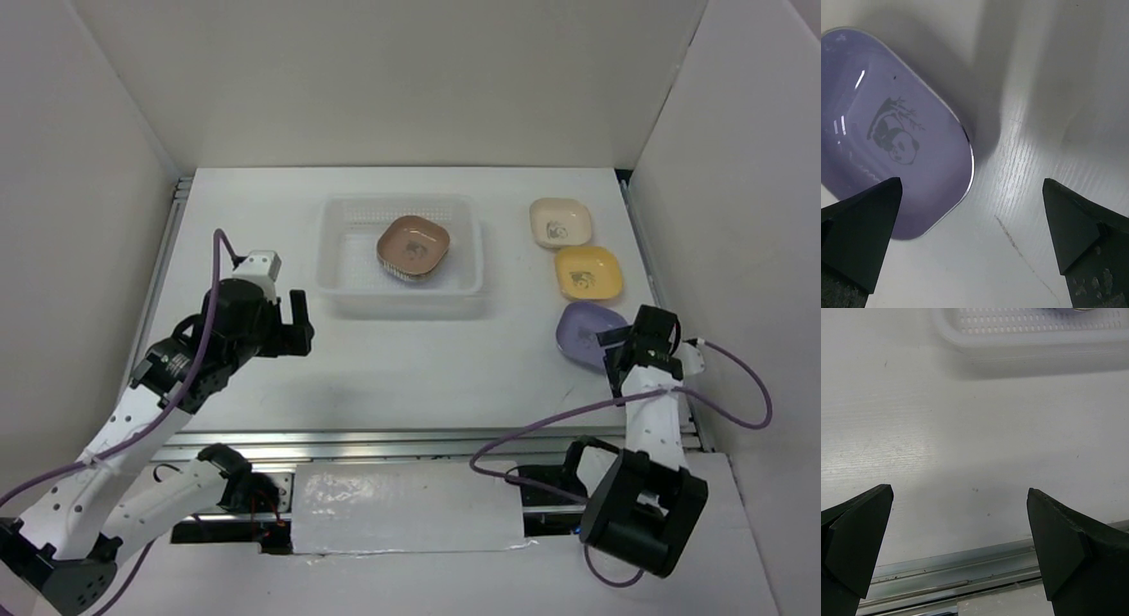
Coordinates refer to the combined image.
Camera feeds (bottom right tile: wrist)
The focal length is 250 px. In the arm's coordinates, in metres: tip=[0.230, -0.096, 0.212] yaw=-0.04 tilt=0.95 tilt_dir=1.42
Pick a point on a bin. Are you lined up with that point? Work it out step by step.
Bin: pixel (1045, 334)
Where the gripper would land if it went straight down: (940, 484)
Gap right in the picture ≈ 0.106 m
Gap up in the picture ≈ 0.167 m
Picture right, in the arm's axes = (cos(yaw), sin(yaw)) = (cos(-0.04), sin(-0.04)) = (0.999, -0.040)
Picture up, in the arm's axes = (-sin(yaw), cos(yaw)) = (0.040, 0.999)
Move = gap right × picture right + gap up × picture up = 0.106 × (0.999, -0.040) + 0.167 × (0.040, 0.999) = (0.113, 0.163) m
Target = tip + move = (0.230, -0.096) + (0.113, 0.163) = (0.343, 0.067) m
Length of the move = √(0.113² + 0.163²) = 0.198 m
Lined up (within 0.02 m)? 0.198 ≥ 0.02, so no
